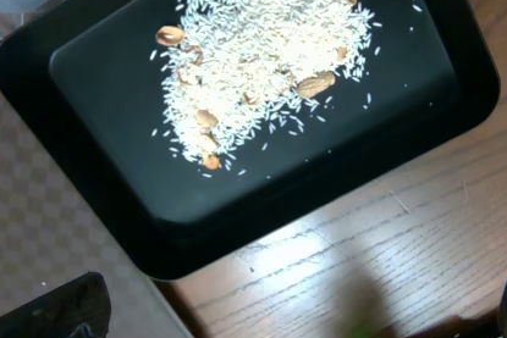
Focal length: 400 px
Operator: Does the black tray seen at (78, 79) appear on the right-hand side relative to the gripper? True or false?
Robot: false
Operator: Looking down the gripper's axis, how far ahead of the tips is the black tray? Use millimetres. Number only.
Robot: 204
